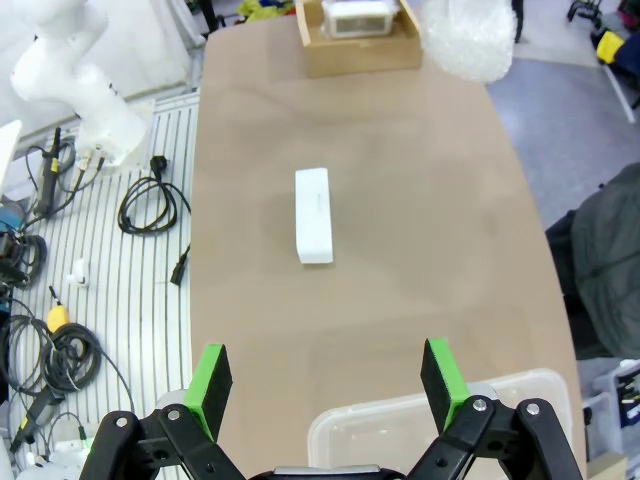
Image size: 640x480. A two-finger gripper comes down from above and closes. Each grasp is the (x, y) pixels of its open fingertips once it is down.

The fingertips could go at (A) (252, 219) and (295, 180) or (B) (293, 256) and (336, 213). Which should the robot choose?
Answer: B

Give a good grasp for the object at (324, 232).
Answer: [[292, 218], [337, 215]]

